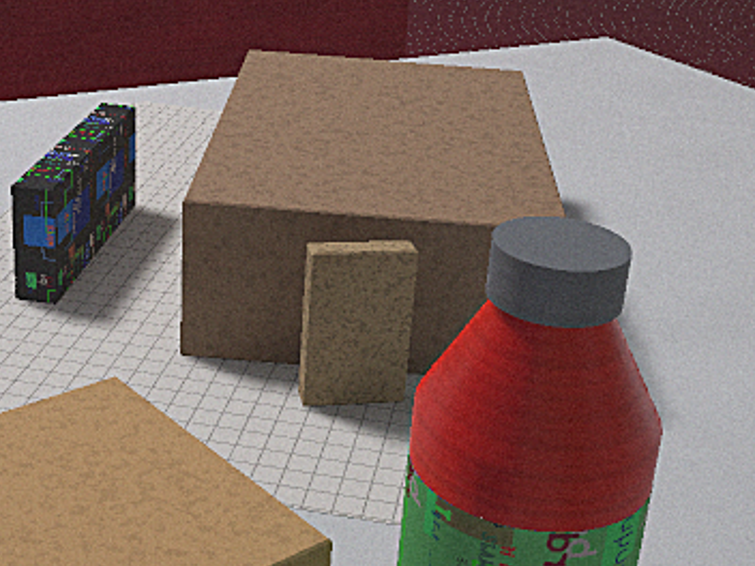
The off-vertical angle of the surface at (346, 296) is 0°.
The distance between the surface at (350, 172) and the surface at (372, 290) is 2.9 inches.
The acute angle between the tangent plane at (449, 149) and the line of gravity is 90°.
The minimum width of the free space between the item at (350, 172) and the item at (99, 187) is 1.8 inches.
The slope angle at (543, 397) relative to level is 61°.
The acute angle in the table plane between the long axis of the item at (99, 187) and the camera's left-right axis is 83°.
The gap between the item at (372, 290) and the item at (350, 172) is 0.5 inches.
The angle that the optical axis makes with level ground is 25°.
